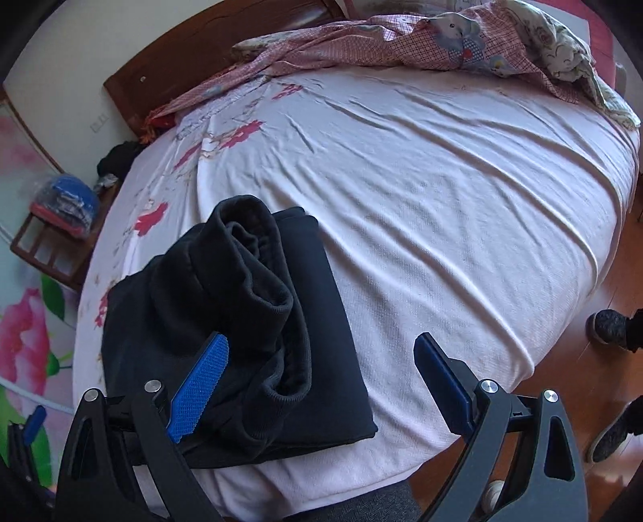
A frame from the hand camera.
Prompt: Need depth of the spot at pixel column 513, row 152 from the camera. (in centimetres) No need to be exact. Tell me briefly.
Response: The spot at pixel column 513, row 152 has a depth from the camera of 22 centimetres.

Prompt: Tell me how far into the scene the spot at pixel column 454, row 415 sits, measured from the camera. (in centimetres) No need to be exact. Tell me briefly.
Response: The spot at pixel column 454, row 415 lies at roughly 7 centimetres from the camera.

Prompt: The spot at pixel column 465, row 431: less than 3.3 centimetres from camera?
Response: No

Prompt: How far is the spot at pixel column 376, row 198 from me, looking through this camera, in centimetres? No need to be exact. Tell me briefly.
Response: From the lens, the spot at pixel column 376, row 198 is about 25 centimetres away.

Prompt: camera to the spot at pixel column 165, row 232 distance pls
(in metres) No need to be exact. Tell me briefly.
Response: The spot at pixel column 165, row 232 sits 0.38 metres from the camera.

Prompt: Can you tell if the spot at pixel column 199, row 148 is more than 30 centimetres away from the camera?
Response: Yes

